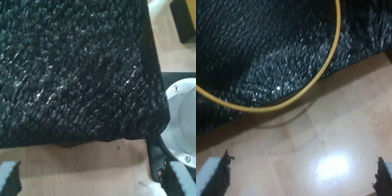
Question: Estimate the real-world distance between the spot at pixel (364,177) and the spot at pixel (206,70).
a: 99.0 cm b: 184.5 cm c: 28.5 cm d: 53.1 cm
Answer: c

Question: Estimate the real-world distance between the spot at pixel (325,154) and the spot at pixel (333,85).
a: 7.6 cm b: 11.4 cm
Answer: b

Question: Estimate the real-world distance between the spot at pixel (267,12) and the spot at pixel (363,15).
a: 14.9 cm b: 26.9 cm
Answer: a

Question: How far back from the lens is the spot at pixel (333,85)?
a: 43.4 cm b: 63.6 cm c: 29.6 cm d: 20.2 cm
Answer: a

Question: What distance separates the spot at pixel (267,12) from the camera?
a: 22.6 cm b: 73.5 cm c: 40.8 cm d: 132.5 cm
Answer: c

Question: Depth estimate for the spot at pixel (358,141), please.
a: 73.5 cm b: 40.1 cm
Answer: b

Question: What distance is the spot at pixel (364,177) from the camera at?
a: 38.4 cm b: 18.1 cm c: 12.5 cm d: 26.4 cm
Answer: a

